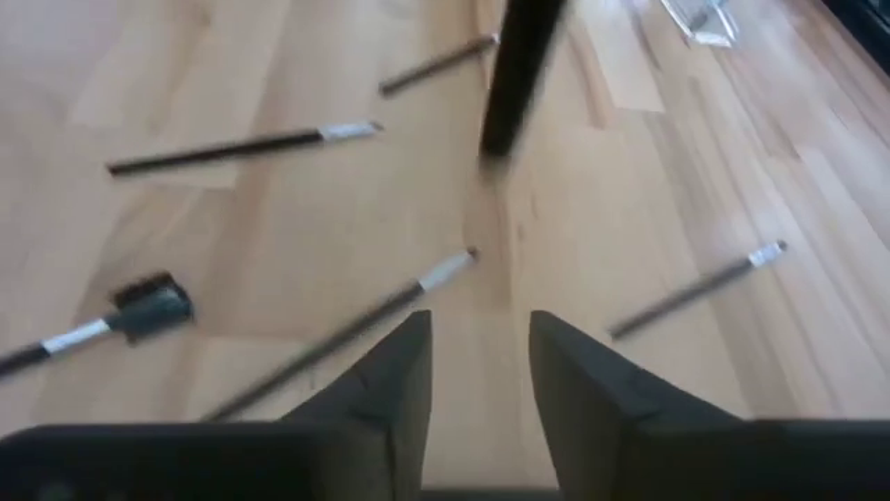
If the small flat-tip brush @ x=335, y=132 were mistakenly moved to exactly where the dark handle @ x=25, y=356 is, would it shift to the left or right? left
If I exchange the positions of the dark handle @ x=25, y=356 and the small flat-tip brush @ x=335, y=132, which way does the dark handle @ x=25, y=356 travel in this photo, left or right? right
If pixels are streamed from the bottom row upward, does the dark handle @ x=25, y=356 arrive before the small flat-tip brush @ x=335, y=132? yes
